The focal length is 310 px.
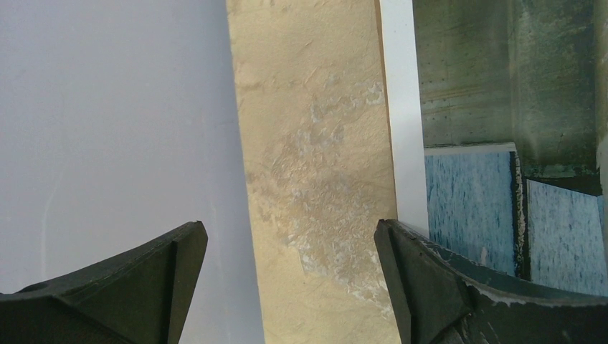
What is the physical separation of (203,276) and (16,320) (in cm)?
21.8

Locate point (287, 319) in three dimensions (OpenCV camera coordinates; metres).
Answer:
(-0.015, 0.102, 0.216)

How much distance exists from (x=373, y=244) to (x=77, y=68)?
0.201 m

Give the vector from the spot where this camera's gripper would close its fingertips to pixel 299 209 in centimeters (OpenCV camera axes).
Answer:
(0.2, -0.3, 4.5)

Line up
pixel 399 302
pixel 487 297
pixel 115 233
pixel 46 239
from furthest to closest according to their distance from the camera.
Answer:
pixel 115 233 > pixel 46 239 > pixel 399 302 > pixel 487 297

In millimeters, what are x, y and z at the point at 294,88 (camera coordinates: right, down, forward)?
(-8, -51, 183)

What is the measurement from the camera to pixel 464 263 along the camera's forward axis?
90 mm

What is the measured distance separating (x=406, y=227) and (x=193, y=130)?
0.180m

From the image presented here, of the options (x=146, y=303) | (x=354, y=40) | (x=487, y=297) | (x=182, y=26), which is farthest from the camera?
(x=182, y=26)

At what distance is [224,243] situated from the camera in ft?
0.869

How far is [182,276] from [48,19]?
17.1cm

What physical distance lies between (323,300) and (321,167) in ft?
0.271

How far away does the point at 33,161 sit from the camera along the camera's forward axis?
0.170 m

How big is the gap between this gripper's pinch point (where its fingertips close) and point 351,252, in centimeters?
4.2

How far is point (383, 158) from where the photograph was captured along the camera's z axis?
0.489ft

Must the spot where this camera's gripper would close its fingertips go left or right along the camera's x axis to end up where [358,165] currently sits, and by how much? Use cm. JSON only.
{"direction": "right", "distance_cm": 3.4}

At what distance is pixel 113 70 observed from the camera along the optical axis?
0.649 ft

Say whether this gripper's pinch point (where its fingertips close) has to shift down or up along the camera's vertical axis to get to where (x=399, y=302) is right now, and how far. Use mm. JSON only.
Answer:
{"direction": "down", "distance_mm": 27}

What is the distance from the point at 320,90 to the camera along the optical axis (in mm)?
170

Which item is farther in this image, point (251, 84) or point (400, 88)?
point (251, 84)

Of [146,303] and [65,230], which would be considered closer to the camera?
[146,303]

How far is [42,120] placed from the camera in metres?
0.172

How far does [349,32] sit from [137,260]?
0.443 feet

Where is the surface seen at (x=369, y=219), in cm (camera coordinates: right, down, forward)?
(3.2, 2.3, 15.9)

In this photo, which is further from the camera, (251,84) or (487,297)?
(251,84)

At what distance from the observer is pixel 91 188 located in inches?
7.47

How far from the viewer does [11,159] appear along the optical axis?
163mm
